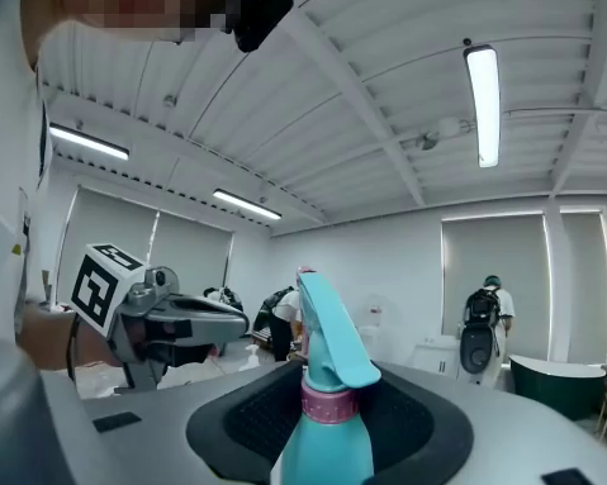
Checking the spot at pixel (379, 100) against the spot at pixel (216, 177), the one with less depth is the spot at pixel (379, 100).
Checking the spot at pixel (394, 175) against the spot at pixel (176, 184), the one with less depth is the spot at pixel (394, 175).
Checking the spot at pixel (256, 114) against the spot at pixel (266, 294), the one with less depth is the spot at pixel (256, 114).
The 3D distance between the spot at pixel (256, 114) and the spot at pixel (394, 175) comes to 5.7 feet.
